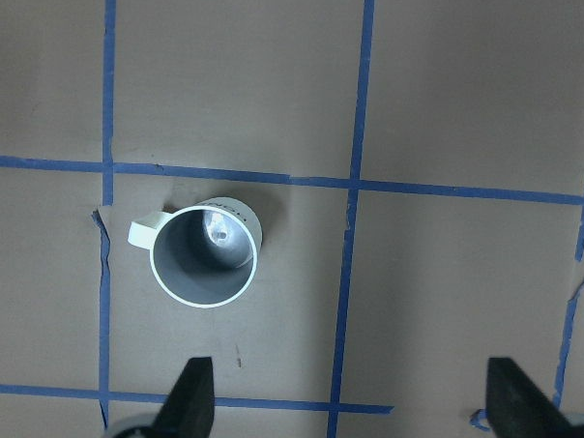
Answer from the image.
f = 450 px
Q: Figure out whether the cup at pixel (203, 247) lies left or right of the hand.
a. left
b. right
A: a. left
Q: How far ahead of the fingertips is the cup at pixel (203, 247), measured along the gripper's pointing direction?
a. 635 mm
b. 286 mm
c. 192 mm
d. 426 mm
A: b. 286 mm
